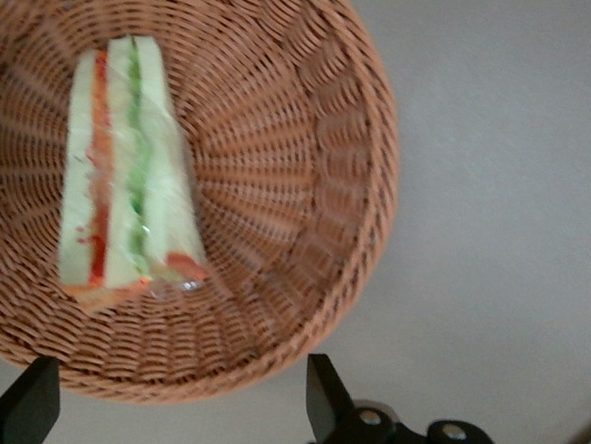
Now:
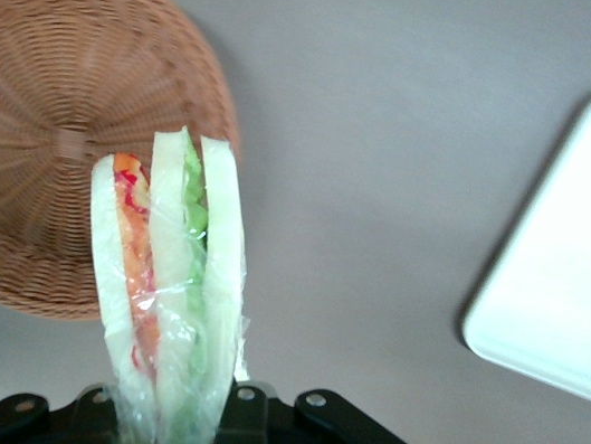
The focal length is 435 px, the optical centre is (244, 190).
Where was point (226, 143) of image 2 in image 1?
moved
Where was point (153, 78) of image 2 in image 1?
[281, 104]
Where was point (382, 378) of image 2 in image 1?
out of view
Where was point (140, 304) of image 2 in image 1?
moved
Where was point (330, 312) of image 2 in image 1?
hidden
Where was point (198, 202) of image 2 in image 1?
moved
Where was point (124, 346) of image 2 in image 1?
moved
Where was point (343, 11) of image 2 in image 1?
[539, 79]
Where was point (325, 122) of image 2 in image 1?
[473, 208]
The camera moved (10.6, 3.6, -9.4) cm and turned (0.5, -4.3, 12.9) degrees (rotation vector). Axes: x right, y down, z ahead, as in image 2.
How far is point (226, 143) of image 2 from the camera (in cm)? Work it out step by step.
Same point in image 1: it moved, so can't triangulate
Depth ≈ 13.9 cm
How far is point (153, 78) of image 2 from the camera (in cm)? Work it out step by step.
Same point in image 1: (281, 104)
Lens distortion: small
Without the rotation = (281, 104) rotated by (-0.5, 4.3, -12.9) degrees = (294, 97)
Shift in x = 294 − 153 = 141 px
Pixels from centre = 294 − 244 = 50 px
Depth = (focal length × move right − pixels from centre × move ahead) / shift = (435 × 10.6 − 50 × (-9.4)) / 141 = (4611 − (-470)) / 141 = 5081 / 141 = 36.0 cm
